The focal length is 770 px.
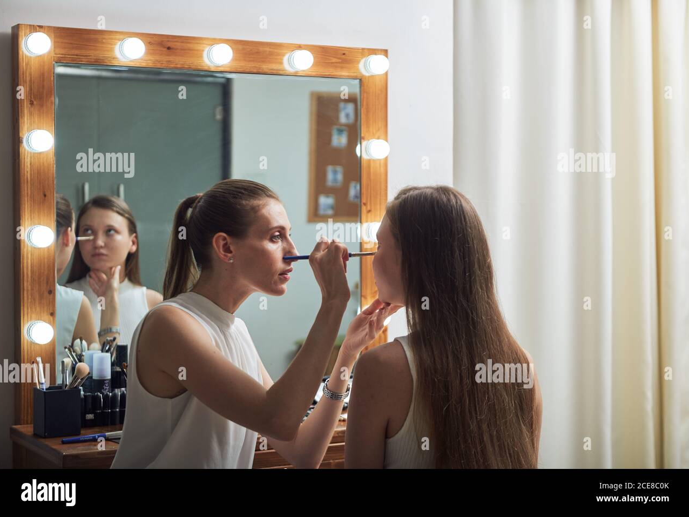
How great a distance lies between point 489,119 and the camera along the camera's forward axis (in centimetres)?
211

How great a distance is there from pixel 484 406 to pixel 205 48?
118 centimetres

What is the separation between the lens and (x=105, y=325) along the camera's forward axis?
181cm

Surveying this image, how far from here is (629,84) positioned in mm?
2249

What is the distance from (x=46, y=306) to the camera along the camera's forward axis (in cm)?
176

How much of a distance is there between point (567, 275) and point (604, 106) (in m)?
0.49

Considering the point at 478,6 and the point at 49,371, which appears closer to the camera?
the point at 49,371

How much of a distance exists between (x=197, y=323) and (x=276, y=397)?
19 centimetres

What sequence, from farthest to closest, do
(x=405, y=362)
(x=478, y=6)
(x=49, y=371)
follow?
(x=478, y=6) > (x=49, y=371) > (x=405, y=362)

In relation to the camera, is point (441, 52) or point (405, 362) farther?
point (441, 52)

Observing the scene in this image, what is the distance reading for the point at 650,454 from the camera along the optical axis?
223 centimetres

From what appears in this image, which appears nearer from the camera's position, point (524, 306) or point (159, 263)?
point (159, 263)

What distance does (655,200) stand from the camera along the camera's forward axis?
2288mm

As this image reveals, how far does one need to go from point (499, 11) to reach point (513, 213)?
0.55 m

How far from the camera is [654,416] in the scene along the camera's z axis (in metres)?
2.28

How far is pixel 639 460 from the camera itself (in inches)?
87.9

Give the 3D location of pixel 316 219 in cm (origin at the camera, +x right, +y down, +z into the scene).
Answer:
(-7, -10, 201)

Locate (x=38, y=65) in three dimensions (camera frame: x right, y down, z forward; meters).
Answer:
(-0.69, -0.43, 1.74)

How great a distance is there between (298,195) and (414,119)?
407 mm

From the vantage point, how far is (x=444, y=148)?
2168mm

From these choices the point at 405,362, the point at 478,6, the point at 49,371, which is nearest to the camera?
the point at 405,362

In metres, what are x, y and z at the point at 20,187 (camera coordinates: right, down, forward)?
(-0.73, -0.16, 1.73)

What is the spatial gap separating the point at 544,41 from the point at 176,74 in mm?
1039
